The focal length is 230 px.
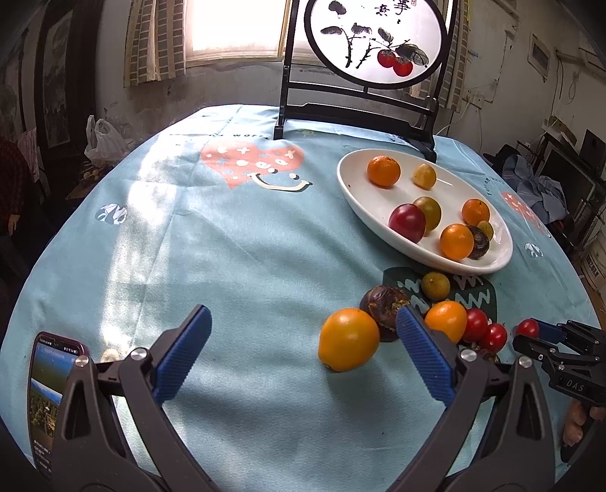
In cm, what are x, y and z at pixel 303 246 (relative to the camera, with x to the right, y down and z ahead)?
(0.1, 0.5, 21.1)

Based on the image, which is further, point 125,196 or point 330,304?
point 125,196

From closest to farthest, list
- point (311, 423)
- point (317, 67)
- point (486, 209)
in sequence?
point (311, 423) < point (486, 209) < point (317, 67)

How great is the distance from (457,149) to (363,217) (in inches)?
23.50

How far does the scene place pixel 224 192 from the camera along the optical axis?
255mm

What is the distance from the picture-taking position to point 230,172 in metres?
0.29

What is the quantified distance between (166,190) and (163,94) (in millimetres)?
1080

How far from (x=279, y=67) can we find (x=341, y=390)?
1.16 meters

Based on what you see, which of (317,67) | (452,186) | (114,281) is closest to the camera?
(114,281)

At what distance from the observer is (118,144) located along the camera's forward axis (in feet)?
2.45

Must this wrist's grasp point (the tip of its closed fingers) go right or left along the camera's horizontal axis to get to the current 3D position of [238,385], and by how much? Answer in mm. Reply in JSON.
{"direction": "left", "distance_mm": 40}

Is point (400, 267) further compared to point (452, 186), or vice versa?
point (452, 186)

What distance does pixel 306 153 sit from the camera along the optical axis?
0.35 m

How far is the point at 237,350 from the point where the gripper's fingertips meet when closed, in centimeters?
5.8

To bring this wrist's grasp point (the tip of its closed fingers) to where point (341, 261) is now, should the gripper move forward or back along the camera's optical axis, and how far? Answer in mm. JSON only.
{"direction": "forward", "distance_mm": 73}

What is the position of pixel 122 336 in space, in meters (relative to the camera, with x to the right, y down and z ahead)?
(-0.135, 0.072, 0.124)

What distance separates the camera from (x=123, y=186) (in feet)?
0.77

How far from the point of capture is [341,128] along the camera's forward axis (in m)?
0.51

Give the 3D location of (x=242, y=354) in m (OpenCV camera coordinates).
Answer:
(-0.040, 0.075, 0.136)

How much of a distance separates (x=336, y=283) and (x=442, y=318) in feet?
0.30

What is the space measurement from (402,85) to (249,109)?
409 millimetres

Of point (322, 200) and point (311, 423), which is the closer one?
point (311, 423)

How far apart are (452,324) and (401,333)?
0.228 ft

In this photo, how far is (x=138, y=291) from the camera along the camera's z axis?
152mm

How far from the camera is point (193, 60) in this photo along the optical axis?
0.77 metres

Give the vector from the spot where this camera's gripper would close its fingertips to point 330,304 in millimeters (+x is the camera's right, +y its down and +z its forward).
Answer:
(22, 15, 44)

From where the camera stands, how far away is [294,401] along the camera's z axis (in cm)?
11.7
